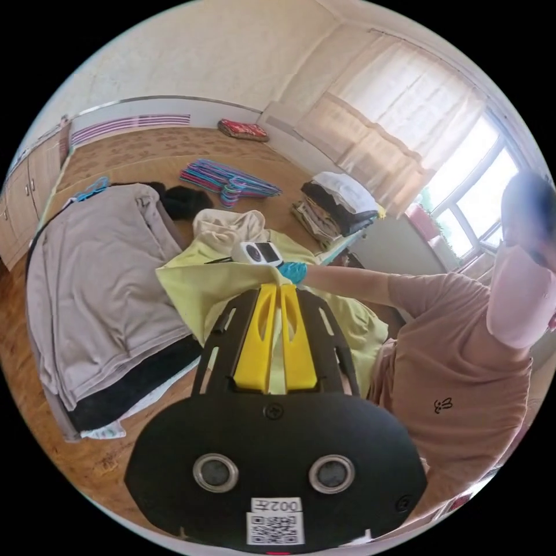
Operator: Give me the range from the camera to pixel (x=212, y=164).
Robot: 26.5 in
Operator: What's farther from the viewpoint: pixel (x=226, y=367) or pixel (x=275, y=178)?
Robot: pixel (x=275, y=178)
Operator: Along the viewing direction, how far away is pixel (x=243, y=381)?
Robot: 2.4 in
